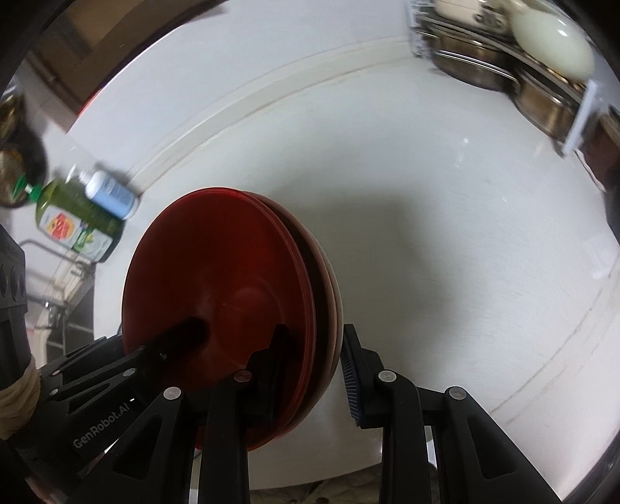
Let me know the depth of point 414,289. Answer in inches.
I'd say 7.8 inches.

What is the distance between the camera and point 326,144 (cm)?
Point 326,144 sits about 29.1 centimetres away.

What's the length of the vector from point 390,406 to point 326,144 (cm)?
That's roughly 30.8 centimetres.

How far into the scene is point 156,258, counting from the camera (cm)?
Approximately 12.2 centimetres.

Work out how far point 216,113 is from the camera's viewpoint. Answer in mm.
I'd say 349 millimetres.

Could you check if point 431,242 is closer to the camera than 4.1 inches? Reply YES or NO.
NO.

